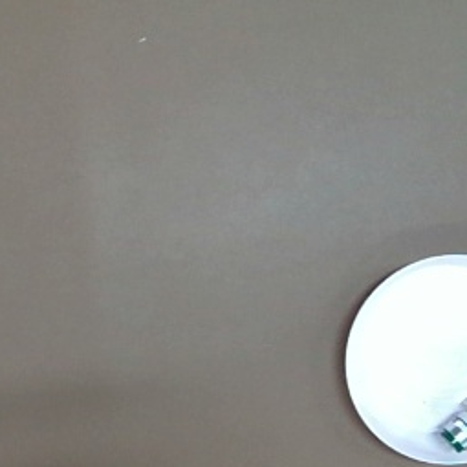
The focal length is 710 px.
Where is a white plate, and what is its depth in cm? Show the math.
Pixel: (453, 323)
Opposite edges: (453, 255), (453, 464)
Apparent size = 464 - 255 = 209 px
Actual size: about 18.4 cm
Depth = focal length * actual size / apparent size = 710 * 18.4 / 209 = 62.5 cm
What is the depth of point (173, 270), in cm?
63.7
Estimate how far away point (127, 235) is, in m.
0.635
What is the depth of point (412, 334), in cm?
62.9
